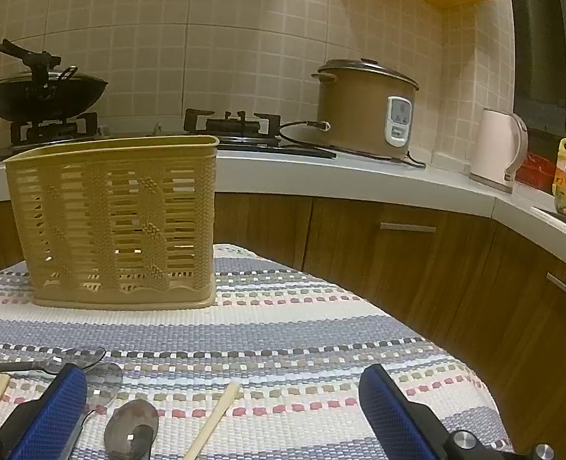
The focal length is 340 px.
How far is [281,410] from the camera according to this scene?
193mm

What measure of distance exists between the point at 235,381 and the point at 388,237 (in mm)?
456

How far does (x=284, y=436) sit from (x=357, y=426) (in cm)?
4.9

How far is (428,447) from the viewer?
64 mm

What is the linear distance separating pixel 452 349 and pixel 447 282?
0.20 metres

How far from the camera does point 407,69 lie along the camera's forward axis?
1111 millimetres

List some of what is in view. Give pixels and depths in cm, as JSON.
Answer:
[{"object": "striped tablecloth", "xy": [309, 441], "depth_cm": 17.2}, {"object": "tan slotted utensil basket", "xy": [113, 224], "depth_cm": 24.2}, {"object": "desk", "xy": [309, 338], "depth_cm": 26.7}]

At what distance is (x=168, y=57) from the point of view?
87.2cm

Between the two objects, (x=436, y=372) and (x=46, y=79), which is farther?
(x=46, y=79)

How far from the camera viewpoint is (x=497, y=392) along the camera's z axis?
0.59m

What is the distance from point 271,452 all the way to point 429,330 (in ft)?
2.29

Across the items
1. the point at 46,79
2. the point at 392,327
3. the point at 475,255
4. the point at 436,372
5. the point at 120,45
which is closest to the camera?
the point at 436,372

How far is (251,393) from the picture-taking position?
20.3cm

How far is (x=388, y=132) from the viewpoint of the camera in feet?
2.50

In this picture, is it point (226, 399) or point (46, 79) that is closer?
point (226, 399)

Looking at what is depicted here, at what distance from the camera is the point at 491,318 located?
25.34 inches

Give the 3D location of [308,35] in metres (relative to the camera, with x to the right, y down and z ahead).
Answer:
(0.108, -0.644, 0.973)

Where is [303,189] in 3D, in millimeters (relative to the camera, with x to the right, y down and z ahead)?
(32, -60, 497)
